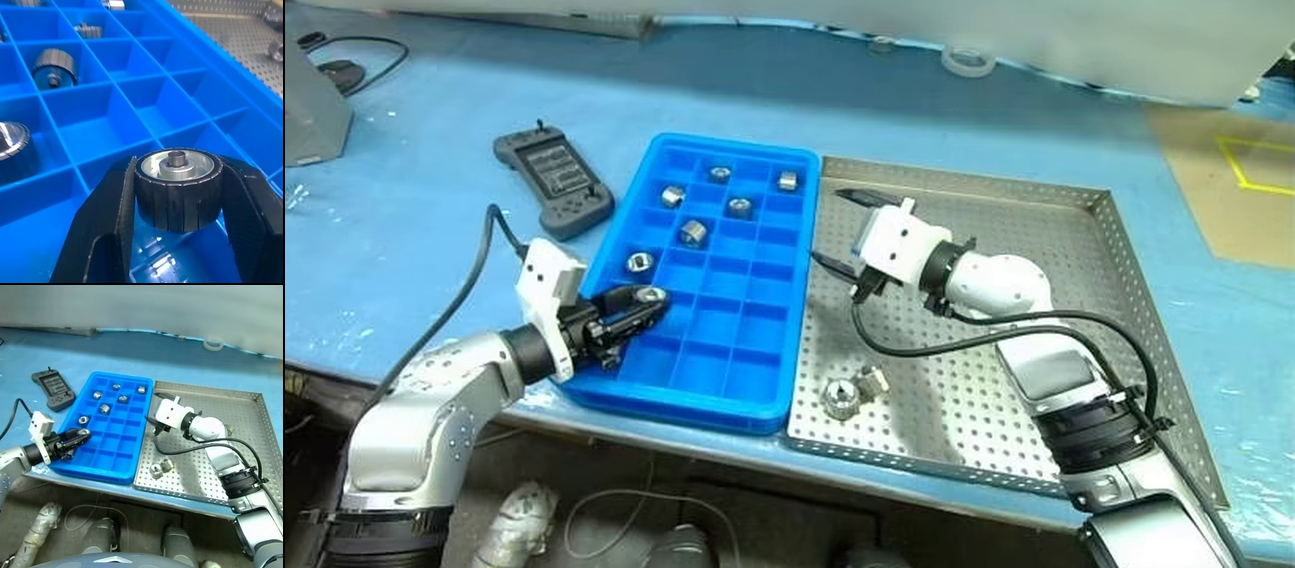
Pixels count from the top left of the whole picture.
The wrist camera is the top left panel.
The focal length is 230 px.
| the roller seen at <177, 188>_width (meters) | 0.031 |
